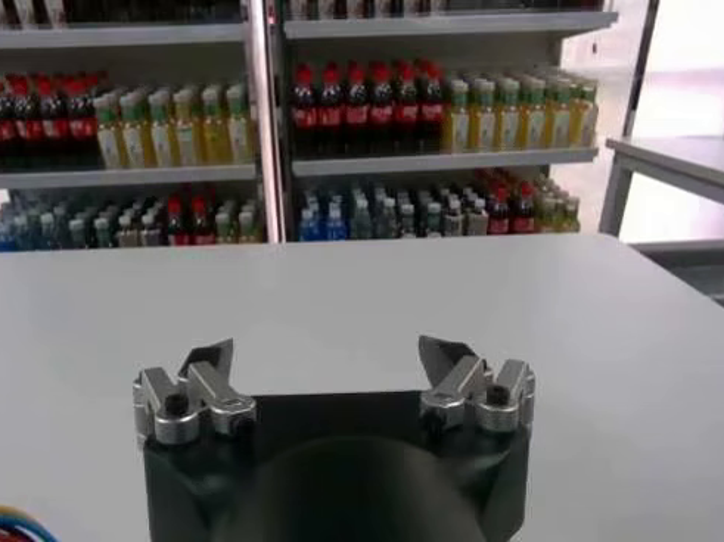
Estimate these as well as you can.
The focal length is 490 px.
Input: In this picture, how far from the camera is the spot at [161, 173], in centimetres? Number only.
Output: 133.8
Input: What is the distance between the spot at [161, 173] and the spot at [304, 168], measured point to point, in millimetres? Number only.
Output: 399
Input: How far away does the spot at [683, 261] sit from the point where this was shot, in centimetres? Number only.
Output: 231.5
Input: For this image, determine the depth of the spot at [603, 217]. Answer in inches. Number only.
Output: 53.2
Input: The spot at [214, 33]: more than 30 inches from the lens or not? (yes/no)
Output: Yes.
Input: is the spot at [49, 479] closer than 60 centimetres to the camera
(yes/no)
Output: Yes.
